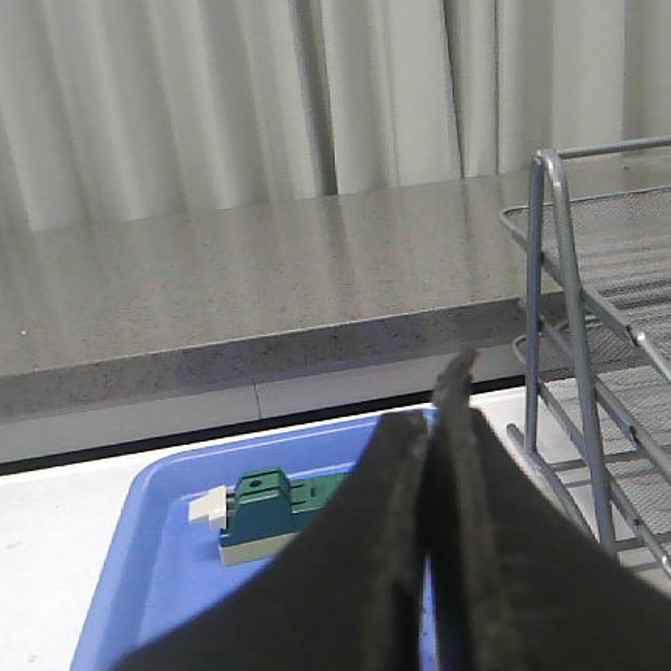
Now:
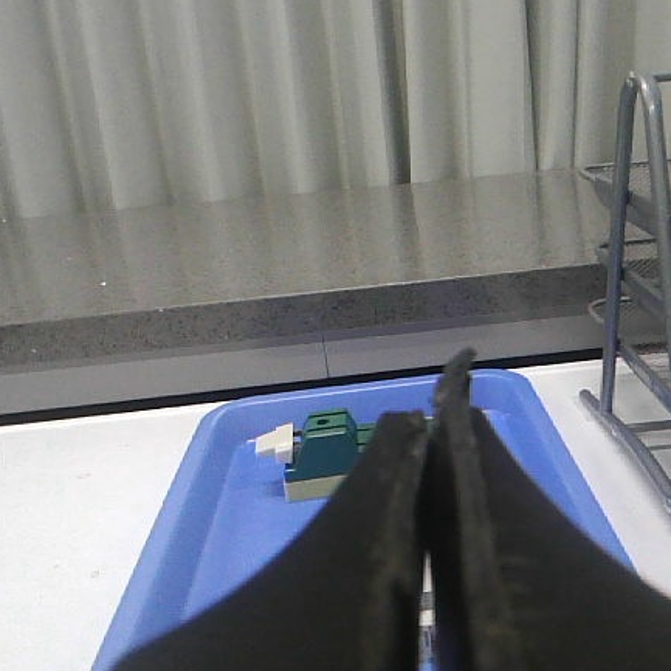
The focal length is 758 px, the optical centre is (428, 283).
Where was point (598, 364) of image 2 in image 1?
[523, 397]
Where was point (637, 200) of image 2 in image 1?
[549, 263]
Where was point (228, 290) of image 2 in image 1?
[154, 338]
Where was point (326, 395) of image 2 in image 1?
[260, 446]
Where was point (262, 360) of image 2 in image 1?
[193, 406]
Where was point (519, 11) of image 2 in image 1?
[439, 20]
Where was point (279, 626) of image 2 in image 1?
on the gripper
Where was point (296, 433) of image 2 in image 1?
[230, 495]
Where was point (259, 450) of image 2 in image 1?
[193, 517]
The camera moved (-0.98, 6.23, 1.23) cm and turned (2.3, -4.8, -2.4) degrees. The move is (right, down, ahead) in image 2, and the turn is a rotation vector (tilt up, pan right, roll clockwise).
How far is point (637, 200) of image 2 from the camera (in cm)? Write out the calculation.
In image 1: (549, 263)
Lens distortion: small
Corrected for the turn = (549, 263) rotated by (-2.3, 4.8, 2.4) degrees = (615, 300)
Shift in y = 300 - 200 = 100 px
Pixels from centre = 300 - 283 = 17 px
Depth = (focal length · move down - pixels from centre · move ahead) / shift = (758 · 6.23 - 17 · 1.23) / 100 = (4722.34 - 20.91) / 100 = 4701.43 / 100 = 47.0 cm
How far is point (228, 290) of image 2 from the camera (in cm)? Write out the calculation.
In image 1: (154, 338)
Lens distortion: small
Corrected for the turn = (154, 338) rotated by (-2.3, 4.8, 2.4) degrees = (220, 357)
Shift in y = 357 - 290 = 67 px
Pixels from centre = 357 - 283 = 74 px
Depth = (focal length · move down - pixels from centre · move ahead) / shift = (758 · 6.23 - 74 · 1.23) / 67 = (4722.34 - 91.02) / 67 = 4631.32 / 67 = 69.1 cm
